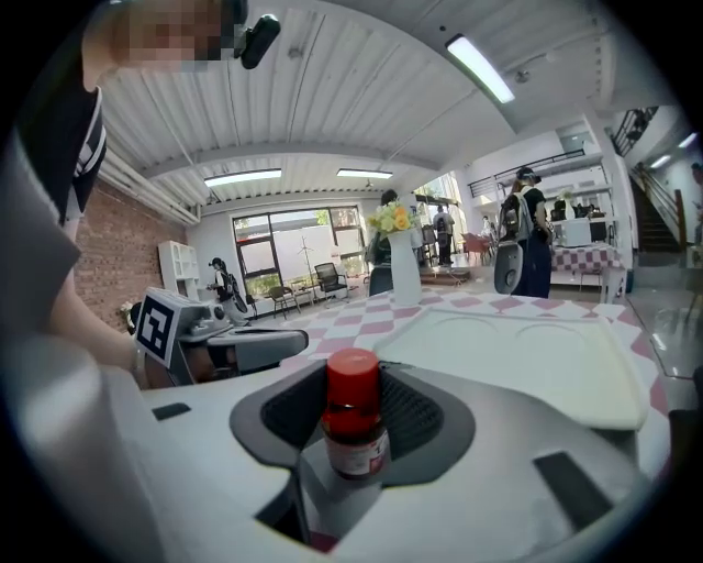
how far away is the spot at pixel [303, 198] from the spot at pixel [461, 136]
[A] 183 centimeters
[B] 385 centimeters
B
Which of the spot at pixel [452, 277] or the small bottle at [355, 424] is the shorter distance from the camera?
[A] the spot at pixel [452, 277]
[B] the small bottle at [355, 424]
B
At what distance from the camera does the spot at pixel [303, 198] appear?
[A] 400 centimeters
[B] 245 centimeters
A
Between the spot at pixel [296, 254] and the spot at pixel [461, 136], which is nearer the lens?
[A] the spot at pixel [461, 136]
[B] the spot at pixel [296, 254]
A
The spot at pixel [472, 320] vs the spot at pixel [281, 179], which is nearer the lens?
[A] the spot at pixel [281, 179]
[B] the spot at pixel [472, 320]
B
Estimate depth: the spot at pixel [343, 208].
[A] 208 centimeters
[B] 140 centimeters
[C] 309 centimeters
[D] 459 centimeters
D
